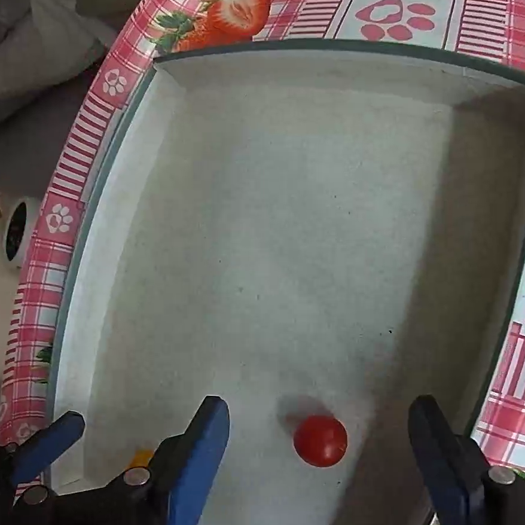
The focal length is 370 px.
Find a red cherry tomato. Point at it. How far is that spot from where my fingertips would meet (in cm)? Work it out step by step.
Where the fingertips would meet: at (320, 412), depth ≈ 12.9 cm
Red cherry tomato: at (318, 438), depth ≈ 14.0 cm
Ahead = object depth - fingertip depth = 14.0 - 12.9 = 1.1 cm
Right of the fingertips ≈ -0.1 cm
Down from the fingertips ≈ 1.4 cm
Straight-line distance = √(ahead² + right² + down²) = √(1.1² + (-0.1)² + 1.4²) = 1.8 cm
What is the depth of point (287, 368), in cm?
16.0
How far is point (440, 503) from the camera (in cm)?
7.9
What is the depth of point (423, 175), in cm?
14.7
